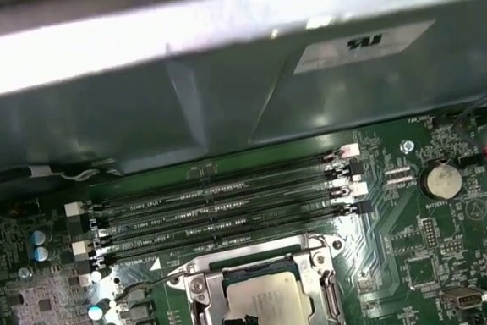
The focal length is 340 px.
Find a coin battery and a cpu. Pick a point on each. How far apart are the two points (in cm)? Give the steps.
Coin battery: at (440, 178), depth ≈ 18.7 cm
Cpu: at (270, 305), depth ≈ 18.2 cm
Difference in the image plane ≈ 11.9 cm
Depth difference = 18.7 - 18.2 = 0.5 cm
Distance = √(difference in the image plane² + depth difference²) = √(11.9² + 0.5²) = 11.9 cm
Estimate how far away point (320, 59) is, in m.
0.085
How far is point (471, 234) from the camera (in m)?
0.193
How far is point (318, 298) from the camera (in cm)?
18.4
